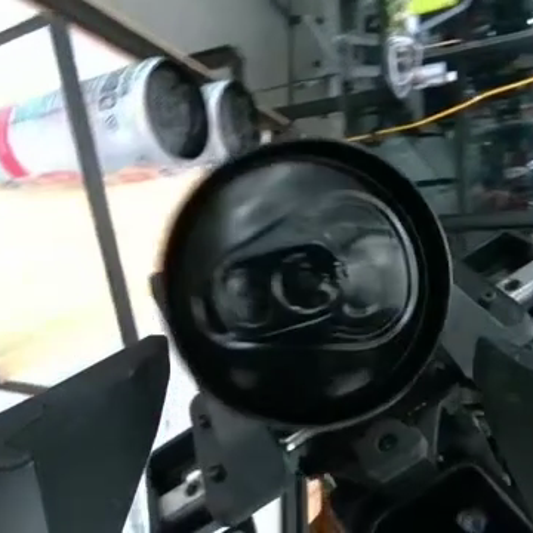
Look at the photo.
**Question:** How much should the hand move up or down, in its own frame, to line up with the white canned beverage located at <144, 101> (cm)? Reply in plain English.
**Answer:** The up/down offset of the white canned beverage located at <144, 101> from the tool axis, in the gripper frame, is 5.4 centimetres up.

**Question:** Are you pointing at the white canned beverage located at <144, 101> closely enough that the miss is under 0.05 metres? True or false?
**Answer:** False.

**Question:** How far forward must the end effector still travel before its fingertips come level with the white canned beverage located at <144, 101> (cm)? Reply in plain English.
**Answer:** In the gripper's forward direction, the gap from the tips to the white canned beverage located at <144, 101> measures 15.9 centimetres.

